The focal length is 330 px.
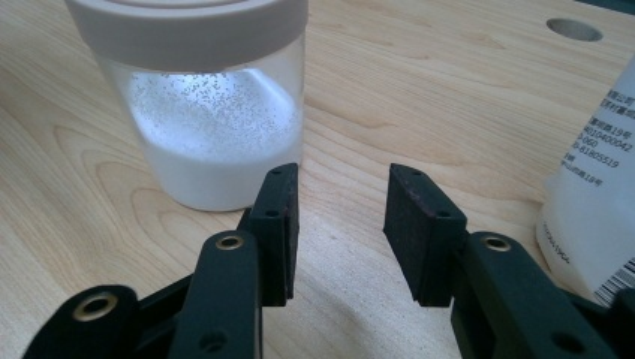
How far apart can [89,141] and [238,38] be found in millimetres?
138

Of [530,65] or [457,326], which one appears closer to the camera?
[457,326]

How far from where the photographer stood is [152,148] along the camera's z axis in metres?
0.130

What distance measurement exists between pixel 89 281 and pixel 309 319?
0.089m

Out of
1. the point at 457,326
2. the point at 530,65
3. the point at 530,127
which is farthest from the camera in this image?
the point at 530,65

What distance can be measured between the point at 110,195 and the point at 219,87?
95 millimetres

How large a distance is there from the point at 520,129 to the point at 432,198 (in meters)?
0.167

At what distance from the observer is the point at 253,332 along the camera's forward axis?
0.049 meters

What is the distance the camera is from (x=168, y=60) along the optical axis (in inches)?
3.65

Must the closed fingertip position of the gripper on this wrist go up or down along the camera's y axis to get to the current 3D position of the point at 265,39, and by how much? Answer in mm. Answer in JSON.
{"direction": "up", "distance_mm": 50}

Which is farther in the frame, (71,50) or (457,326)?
(71,50)

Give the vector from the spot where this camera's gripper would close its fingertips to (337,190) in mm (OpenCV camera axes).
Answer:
(2, -1, 55)

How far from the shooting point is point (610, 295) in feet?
0.375

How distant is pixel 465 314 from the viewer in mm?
70

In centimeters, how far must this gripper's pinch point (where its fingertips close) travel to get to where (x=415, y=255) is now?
3.7

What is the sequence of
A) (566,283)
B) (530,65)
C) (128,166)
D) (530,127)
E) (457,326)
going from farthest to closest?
1. (530,65)
2. (530,127)
3. (128,166)
4. (566,283)
5. (457,326)

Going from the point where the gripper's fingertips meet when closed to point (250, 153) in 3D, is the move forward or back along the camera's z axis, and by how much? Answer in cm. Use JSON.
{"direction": "forward", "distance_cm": 2.0}

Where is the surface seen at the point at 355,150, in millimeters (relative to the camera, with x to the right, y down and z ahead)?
(22, -17, 187)

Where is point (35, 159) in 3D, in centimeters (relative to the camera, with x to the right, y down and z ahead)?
(-14.9, -1.1, 17.0)

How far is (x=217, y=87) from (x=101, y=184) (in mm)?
100

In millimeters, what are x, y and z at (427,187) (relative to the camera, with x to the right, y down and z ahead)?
(30, 2, 87)

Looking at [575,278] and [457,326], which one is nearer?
[457,326]

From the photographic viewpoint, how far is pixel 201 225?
0.149 meters

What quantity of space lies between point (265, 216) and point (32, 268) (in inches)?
4.81

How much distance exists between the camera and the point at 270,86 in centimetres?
11.6

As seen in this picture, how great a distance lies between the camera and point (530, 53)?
0.277 m

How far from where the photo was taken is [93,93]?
21.0 cm
